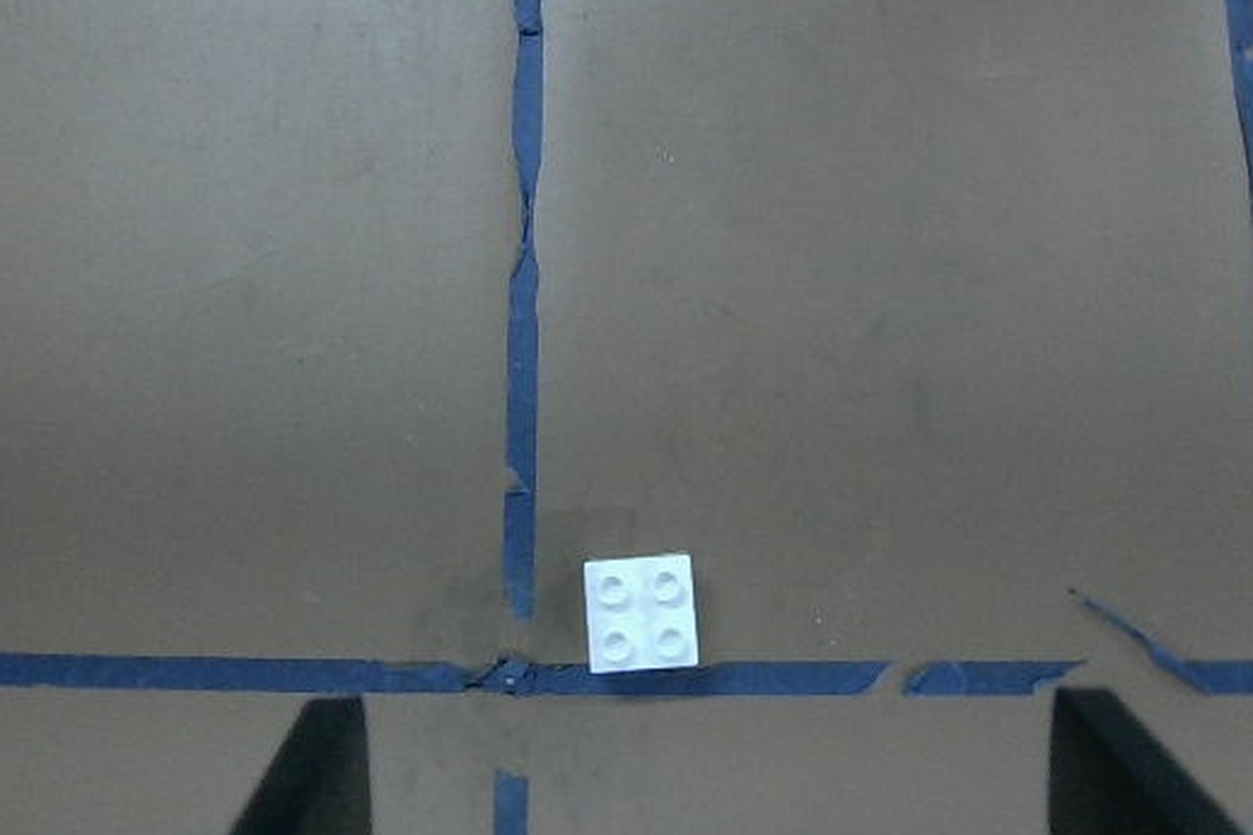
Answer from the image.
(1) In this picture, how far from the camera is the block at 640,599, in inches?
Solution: Roughly 12.9 inches.
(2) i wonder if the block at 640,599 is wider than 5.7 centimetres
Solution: no
